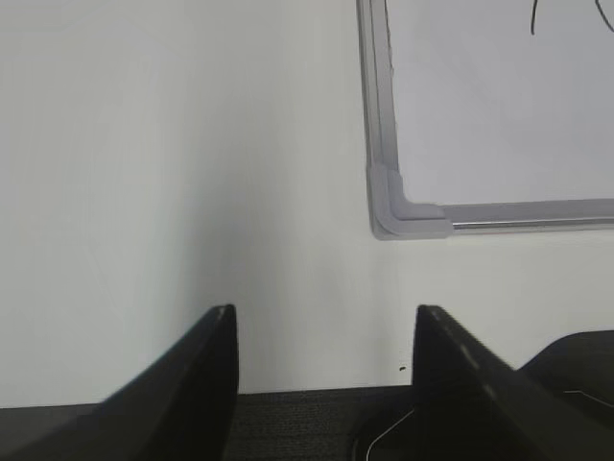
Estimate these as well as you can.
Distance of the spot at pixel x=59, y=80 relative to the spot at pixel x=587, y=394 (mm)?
Just about 406 millimeters.
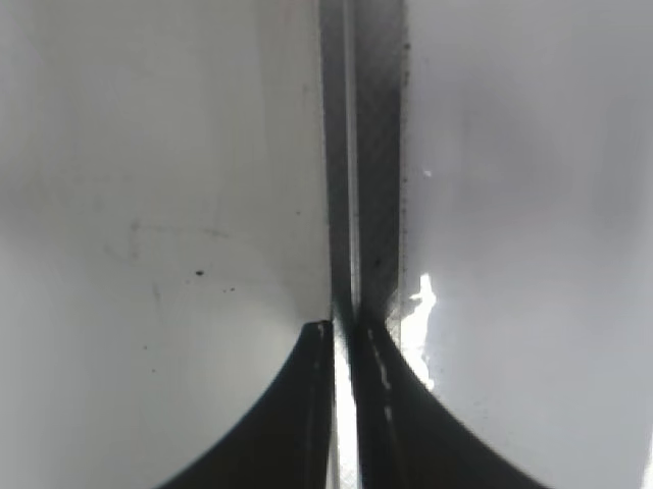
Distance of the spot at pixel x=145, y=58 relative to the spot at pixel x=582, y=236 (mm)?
Just about 102 millimeters.
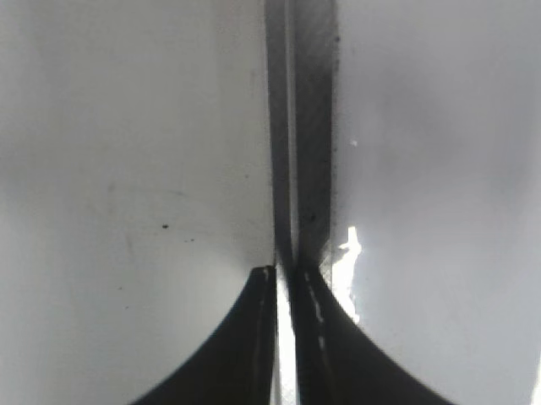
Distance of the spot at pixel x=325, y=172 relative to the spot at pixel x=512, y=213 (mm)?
Just about 53 millimeters.
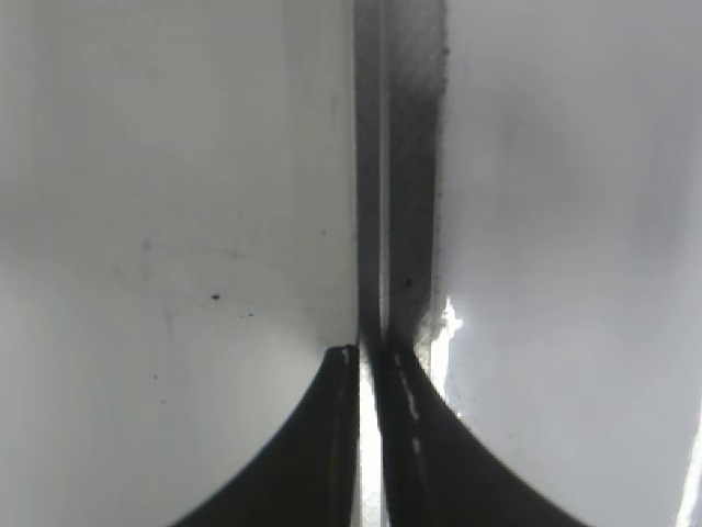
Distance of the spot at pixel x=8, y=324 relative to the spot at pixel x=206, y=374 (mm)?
Just about 46 millimeters.
